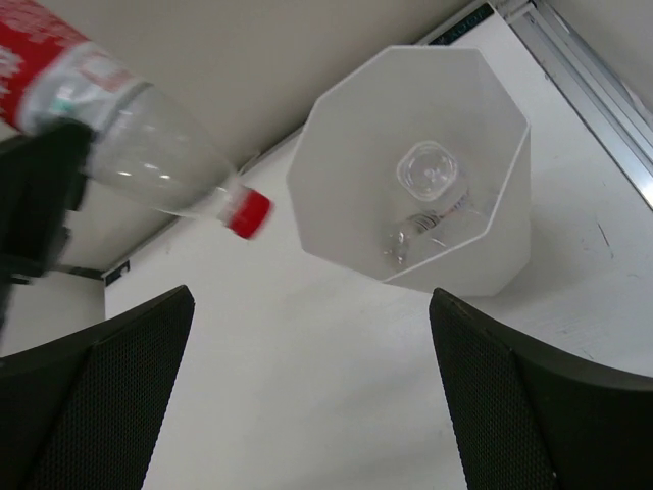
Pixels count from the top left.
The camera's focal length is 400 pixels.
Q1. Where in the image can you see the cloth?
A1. not found

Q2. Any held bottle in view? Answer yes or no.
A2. yes

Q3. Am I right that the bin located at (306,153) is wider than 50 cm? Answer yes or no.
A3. no

